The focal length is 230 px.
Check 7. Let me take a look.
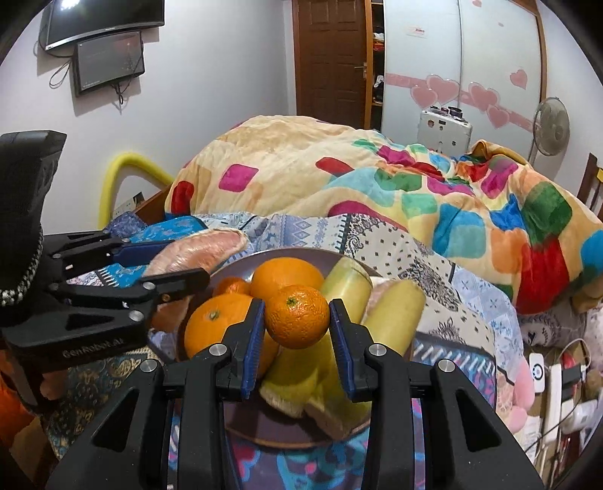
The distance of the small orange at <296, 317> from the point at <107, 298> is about 10 cm.
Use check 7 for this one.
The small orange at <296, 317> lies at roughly 10 cm from the camera.
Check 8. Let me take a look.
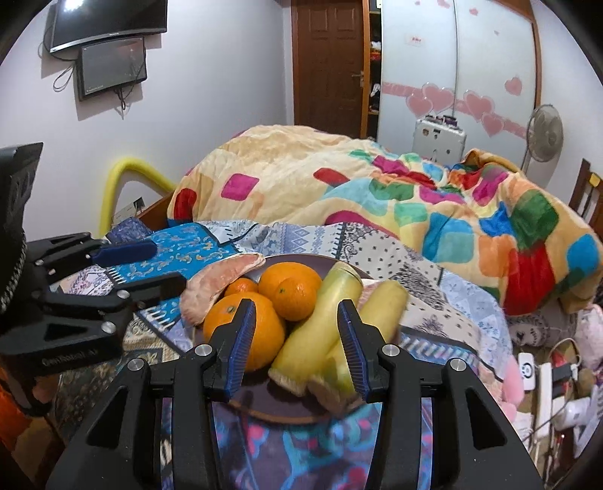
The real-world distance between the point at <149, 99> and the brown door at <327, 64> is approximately 188 cm.
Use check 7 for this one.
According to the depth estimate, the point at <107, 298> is 9 cm from the camera.
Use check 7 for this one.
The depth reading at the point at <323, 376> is 12 cm.
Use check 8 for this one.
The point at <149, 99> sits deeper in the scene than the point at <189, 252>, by 62 cm.
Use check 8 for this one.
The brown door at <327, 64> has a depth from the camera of 187 cm.
